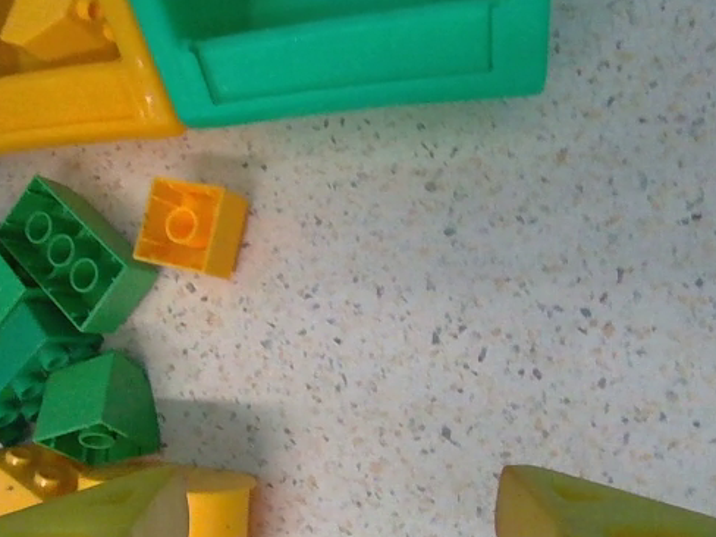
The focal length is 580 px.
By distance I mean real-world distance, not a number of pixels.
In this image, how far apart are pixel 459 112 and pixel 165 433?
0.536 ft

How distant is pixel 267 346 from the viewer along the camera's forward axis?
0.21m

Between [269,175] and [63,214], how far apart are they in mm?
86

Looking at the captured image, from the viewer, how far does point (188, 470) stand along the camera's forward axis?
203 millimetres

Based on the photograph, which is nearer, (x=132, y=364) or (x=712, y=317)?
(x=712, y=317)

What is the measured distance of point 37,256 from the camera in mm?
230

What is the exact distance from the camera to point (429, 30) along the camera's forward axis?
168mm

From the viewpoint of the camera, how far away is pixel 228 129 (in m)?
0.23

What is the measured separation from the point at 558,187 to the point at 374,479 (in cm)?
11.5

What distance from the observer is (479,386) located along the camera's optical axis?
189 mm

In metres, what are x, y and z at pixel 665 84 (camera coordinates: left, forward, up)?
(-0.098, 0.188, 0.059)

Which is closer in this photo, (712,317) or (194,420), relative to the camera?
(712,317)

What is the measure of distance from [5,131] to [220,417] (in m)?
0.14

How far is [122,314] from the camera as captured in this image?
223 mm

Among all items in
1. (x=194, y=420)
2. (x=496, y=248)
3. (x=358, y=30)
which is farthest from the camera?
(x=194, y=420)

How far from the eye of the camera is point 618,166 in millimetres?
188

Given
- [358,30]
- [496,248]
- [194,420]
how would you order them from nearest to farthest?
[358,30] → [496,248] → [194,420]

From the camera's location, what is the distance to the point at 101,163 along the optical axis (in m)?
0.25

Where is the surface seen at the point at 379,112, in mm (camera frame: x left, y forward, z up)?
(-8, 214, 58)

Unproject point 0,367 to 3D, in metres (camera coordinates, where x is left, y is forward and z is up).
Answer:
(0.134, 0.207, -0.037)

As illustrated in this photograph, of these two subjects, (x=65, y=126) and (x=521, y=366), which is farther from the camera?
(x=65, y=126)

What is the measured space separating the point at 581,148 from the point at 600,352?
0.07 metres

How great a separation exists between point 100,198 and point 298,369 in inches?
4.65
